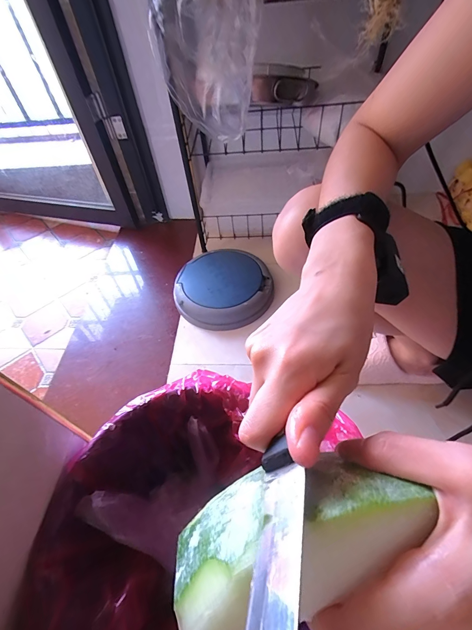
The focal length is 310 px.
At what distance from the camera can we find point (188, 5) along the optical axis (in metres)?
0.447

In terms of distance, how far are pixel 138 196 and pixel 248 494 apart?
961 millimetres

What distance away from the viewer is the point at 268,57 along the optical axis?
623 millimetres

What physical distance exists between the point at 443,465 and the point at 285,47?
0.797 metres

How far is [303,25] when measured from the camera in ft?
2.121

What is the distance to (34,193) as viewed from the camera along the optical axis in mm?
1058

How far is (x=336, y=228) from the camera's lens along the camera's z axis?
244 mm

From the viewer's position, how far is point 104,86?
2.446ft

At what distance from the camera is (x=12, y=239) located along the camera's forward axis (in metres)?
1.040

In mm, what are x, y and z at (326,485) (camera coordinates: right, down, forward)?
(41, 77, 142)

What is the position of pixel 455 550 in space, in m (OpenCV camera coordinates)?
(0.082, 0.088, 0.117)

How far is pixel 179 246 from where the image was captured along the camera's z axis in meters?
0.947

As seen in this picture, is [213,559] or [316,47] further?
[316,47]

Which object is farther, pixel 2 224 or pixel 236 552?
pixel 2 224

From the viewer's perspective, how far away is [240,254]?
0.767 m

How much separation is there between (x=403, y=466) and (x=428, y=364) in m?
0.455

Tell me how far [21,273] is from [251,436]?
1.011 meters

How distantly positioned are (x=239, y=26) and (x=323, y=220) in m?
0.398

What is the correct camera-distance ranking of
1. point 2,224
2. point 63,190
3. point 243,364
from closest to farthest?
point 243,364 < point 63,190 < point 2,224

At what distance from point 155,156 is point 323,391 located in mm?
886

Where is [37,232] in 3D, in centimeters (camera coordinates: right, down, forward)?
(-66.4, -27.4, 104.4)

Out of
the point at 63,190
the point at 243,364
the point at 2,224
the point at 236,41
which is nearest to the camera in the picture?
the point at 236,41

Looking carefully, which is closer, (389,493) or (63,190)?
(389,493)
